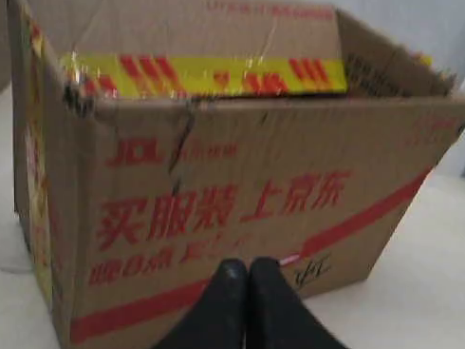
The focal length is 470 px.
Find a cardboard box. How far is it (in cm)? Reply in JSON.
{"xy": [160, 188], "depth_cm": 24.7}
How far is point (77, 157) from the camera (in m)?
0.22
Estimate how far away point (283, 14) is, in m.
0.39
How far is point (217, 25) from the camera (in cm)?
35.9
